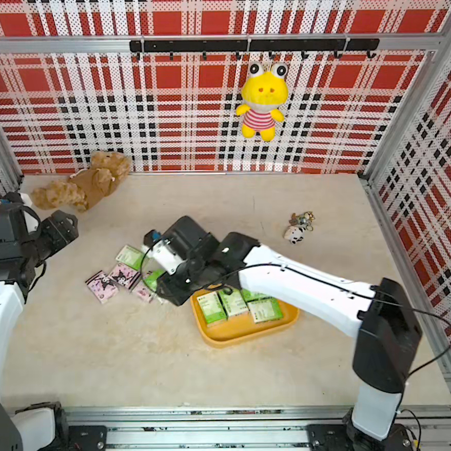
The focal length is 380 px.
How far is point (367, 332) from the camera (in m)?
0.446
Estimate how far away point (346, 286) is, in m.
0.500
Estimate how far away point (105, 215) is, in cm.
114.1
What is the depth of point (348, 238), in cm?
108.9
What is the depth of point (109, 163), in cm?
114.0
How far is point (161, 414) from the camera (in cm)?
82.3
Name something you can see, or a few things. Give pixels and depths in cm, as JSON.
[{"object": "yellow frog plush striped shirt", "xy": [266, 90], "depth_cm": 92.5}, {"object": "brown teddy bear plush", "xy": [81, 189], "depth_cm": 107.4}, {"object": "fox figure keychain", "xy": [306, 219], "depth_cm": 110.3}, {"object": "white black cow plush", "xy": [294, 234], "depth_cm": 106.1}, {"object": "black hook rail", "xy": [304, 45], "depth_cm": 90.5}]
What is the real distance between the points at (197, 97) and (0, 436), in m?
0.904
